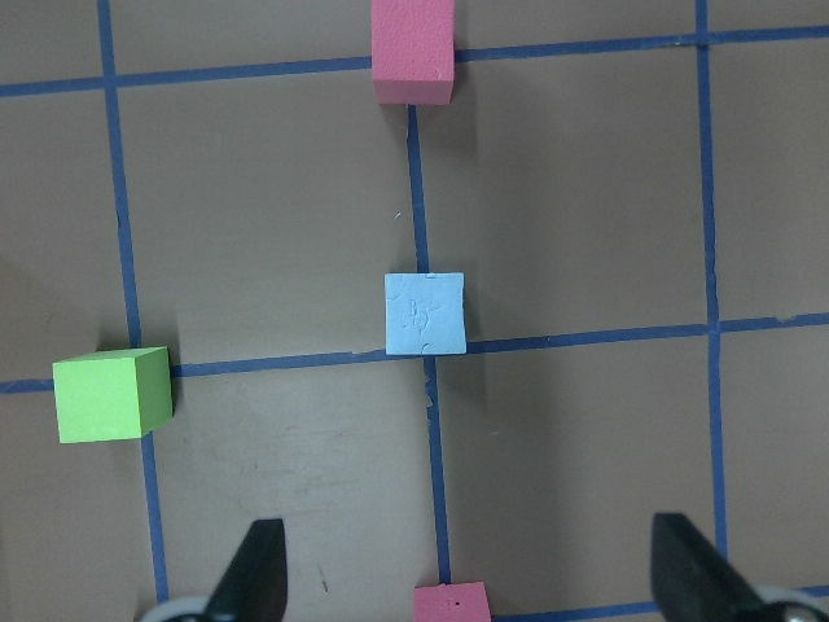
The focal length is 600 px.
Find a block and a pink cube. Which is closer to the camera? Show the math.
Block: pixel (113, 394), depth ≈ 43.5 cm
Pink cube: pixel (444, 603), depth ≈ 48.9 cm
Comparison: 43.5 < 48.9
Answer: block
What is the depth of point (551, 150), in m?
0.491
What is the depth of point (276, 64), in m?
0.482
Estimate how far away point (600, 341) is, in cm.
50.1
